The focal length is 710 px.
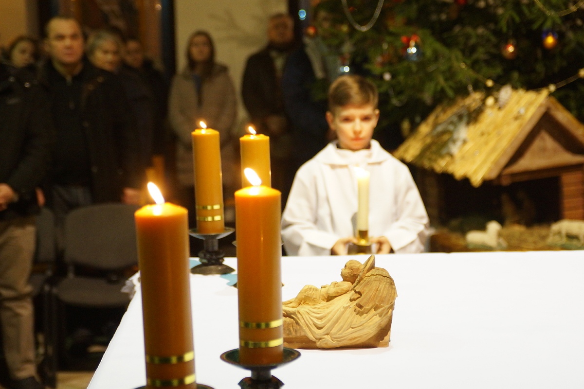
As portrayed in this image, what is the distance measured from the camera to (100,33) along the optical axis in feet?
17.4

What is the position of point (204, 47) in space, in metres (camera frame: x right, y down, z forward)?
(-0.73, -1.22, 5.89)

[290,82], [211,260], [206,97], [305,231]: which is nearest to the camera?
[211,260]

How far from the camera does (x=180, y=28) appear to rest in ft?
24.5

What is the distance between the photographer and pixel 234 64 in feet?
24.2

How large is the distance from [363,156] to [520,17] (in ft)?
4.82

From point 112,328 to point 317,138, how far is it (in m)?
1.90

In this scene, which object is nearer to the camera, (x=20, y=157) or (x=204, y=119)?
(x=20, y=157)

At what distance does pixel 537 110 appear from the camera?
12.2 ft

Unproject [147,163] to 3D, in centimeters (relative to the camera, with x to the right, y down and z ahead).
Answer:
(-108, -23, 532)

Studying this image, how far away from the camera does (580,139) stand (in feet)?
12.8

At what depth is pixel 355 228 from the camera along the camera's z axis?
3.27m

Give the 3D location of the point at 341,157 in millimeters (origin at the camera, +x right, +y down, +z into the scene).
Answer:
(236, -176, 3367)

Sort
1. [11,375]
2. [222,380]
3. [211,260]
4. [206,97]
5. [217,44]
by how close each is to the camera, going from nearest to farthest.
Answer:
[222,380] → [211,260] → [11,375] → [206,97] → [217,44]

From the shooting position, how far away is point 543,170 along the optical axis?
400 cm

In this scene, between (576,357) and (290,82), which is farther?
(290,82)

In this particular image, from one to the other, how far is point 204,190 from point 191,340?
95 centimetres

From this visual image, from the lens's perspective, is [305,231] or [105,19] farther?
[105,19]

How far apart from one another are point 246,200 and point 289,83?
4.09m

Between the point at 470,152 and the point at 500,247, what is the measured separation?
533mm

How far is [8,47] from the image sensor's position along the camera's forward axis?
638 cm

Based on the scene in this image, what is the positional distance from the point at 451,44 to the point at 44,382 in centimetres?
314

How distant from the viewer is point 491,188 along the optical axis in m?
4.47
